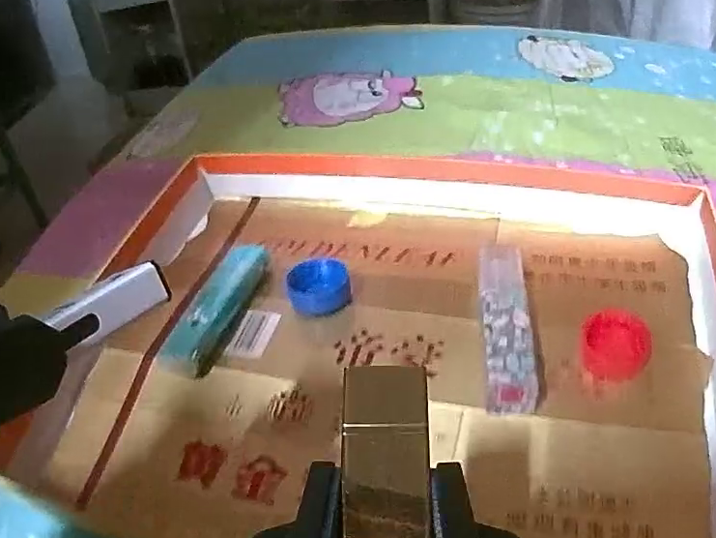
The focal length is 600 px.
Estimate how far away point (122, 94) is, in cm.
196.1
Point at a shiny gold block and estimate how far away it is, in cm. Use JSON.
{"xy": [385, 505], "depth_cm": 11.2}
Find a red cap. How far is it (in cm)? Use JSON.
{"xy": [616, 343], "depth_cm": 23.8}
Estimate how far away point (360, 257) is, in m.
0.306
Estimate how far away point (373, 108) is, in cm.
42.9
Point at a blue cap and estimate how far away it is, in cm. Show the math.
Pixel: (320, 284)
Opposite edges: (285, 287), (352, 287)
Span in pixels = 352 − 285 = 67 px
Actual span ≈ 3.3 cm
Depth = focal length × actual span ÷ span in pixels = 600 × 3.3 ÷ 67 = 29.6 cm
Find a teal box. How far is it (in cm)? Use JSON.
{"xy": [230, 313], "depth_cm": 27.1}
